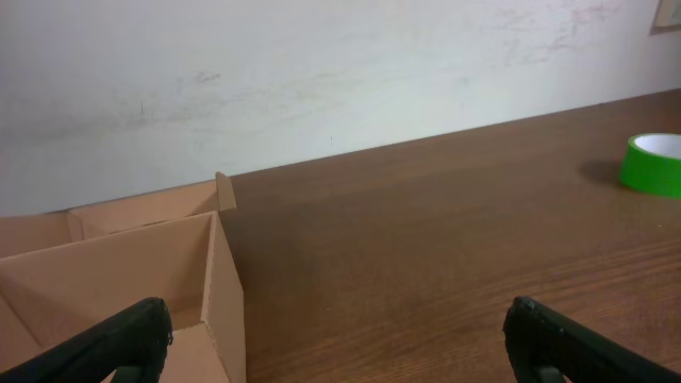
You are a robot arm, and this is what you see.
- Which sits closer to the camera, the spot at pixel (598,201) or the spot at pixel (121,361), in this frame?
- the spot at pixel (121,361)
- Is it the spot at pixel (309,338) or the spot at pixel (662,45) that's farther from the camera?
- the spot at pixel (662,45)
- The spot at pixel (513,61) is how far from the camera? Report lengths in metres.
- around 0.652 metres
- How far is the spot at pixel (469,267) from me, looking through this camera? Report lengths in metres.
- around 0.354 metres
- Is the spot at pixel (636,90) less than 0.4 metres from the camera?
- no
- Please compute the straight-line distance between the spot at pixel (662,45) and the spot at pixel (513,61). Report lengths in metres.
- around 0.353 metres
